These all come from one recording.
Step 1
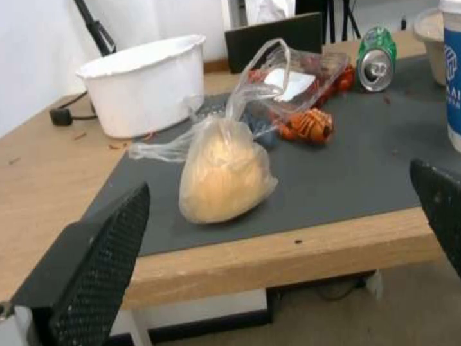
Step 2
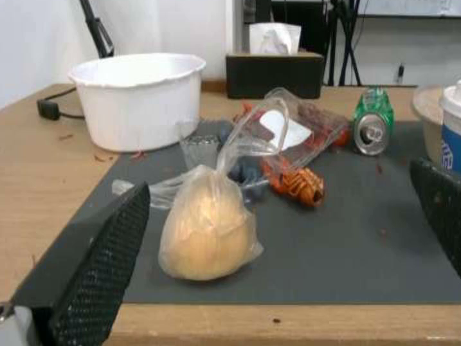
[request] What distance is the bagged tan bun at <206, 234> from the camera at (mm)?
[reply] Approx. 269 millimetres.
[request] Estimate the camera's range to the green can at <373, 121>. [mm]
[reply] Approx. 475 millimetres.
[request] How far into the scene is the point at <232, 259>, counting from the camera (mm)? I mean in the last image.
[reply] Approx. 280 millimetres.
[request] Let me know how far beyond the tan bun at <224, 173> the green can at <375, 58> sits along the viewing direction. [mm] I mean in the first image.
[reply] Approx. 198 millimetres.
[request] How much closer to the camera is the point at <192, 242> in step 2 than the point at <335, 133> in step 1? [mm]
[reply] 133 millimetres.
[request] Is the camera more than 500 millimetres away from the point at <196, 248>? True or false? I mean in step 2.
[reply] False.
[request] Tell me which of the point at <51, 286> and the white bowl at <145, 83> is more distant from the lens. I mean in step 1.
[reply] The white bowl at <145, 83>.
